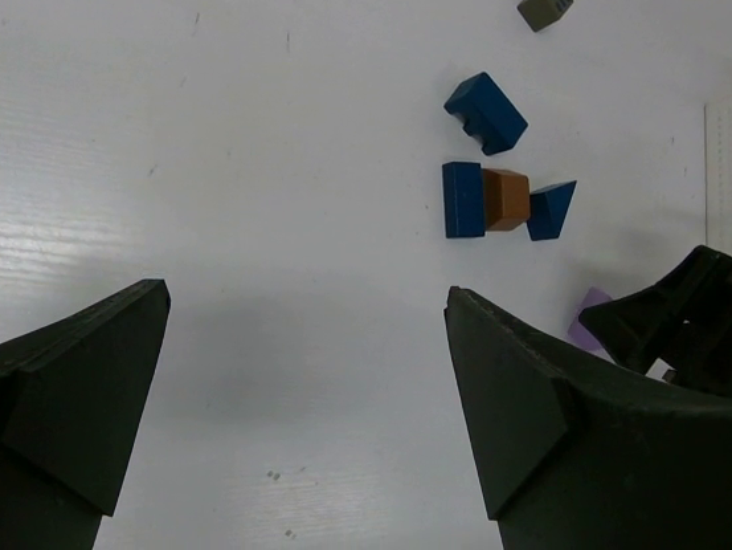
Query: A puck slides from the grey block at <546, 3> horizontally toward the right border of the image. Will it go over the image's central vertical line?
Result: no
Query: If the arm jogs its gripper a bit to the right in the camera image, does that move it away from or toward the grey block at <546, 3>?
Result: toward
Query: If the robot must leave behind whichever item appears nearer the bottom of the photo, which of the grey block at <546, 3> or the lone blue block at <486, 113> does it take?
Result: the grey block
